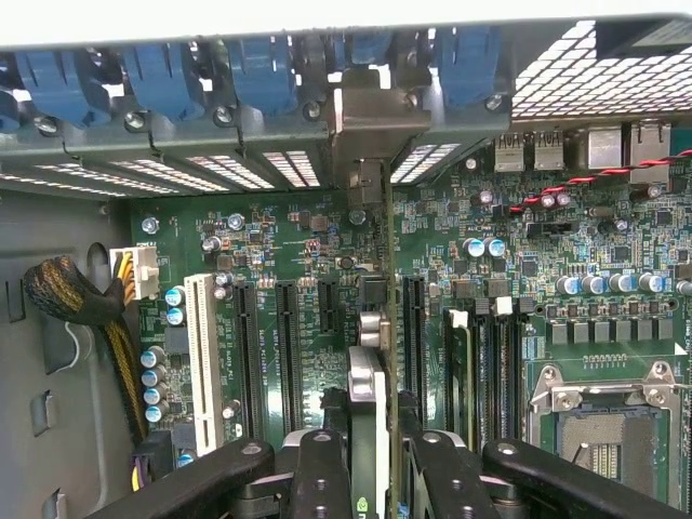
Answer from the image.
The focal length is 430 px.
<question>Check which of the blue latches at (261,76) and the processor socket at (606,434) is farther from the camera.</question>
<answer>processor socket</answer>
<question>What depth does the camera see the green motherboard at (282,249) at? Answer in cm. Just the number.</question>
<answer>20.7</answer>
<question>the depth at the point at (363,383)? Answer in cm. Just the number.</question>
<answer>13.5</answer>
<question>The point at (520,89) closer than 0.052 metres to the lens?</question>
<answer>No.</answer>
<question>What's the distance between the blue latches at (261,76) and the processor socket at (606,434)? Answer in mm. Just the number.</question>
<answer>232</answer>
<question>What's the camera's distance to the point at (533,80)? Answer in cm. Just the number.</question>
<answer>12.3</answer>
